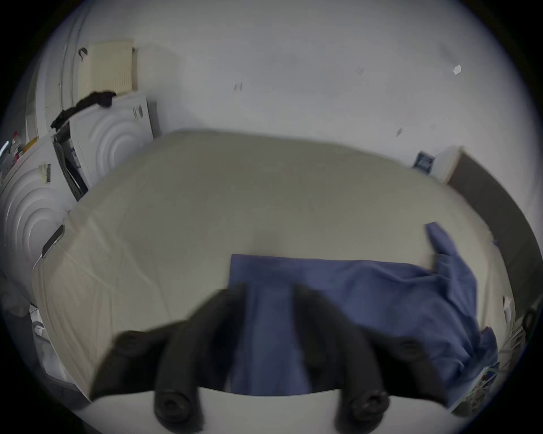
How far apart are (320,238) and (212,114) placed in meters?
0.96

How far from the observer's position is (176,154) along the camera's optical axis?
0.53 meters

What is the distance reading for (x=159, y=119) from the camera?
0.82 meters

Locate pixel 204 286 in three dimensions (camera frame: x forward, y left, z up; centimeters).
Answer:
(20.0, 9.5, -9.8)

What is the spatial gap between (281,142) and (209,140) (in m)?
0.34

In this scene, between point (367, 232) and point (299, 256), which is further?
point (367, 232)

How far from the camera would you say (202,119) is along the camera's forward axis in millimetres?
825

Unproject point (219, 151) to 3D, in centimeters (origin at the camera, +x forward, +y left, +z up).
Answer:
(54.6, 19.7, 24.6)

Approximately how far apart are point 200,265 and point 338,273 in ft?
0.68

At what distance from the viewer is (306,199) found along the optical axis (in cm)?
36.0

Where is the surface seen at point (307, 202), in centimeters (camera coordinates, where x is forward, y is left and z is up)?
(35.3, -7.9, 3.4)

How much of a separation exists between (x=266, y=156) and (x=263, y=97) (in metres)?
0.48

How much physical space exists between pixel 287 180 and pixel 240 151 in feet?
0.84

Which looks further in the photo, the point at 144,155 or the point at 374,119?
the point at 374,119

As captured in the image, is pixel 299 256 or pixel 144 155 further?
pixel 144 155

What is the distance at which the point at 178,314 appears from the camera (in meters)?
0.17

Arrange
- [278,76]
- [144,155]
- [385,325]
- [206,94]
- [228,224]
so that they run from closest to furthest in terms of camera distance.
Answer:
[385,325] → [228,224] → [144,155] → [278,76] → [206,94]

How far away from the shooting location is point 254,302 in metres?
0.18

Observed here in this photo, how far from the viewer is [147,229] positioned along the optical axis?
260 mm

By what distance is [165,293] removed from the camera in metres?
0.18

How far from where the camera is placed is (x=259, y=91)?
696mm

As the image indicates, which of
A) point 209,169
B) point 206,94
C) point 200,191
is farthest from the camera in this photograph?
point 206,94

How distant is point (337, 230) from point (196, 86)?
107.0 cm
